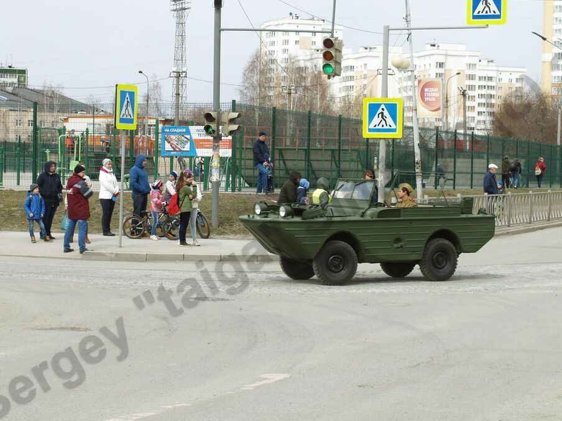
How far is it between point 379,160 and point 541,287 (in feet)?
32.5

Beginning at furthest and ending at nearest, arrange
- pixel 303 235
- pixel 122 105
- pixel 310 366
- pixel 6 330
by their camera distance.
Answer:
pixel 122 105 → pixel 303 235 → pixel 6 330 → pixel 310 366

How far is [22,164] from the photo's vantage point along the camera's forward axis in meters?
36.4

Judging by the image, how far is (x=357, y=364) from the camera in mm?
9201

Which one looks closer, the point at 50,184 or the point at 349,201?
the point at 349,201

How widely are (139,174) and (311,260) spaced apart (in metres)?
9.01

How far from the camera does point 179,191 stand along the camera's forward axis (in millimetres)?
22039

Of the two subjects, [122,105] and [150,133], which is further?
[150,133]

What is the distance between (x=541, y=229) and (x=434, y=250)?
603 inches

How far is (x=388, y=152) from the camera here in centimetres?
4065

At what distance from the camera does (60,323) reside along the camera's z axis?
11.6m

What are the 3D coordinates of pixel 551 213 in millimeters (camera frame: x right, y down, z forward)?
(8931, 92, 32625)

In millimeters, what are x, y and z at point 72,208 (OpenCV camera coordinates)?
(-4244, -31, 20455)

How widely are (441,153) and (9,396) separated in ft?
127

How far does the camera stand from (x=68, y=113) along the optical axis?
1655 inches

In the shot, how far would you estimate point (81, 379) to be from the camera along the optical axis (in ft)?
27.6

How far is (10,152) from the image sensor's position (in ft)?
125

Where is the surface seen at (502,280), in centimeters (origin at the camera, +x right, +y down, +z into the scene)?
(381, 122, 1704)

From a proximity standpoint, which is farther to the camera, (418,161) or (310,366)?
(418,161)

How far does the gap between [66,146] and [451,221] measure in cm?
2245

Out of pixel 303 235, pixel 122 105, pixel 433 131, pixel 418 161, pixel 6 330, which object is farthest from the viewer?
pixel 433 131

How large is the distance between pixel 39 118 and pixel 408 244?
2367 centimetres

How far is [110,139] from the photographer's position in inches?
1398
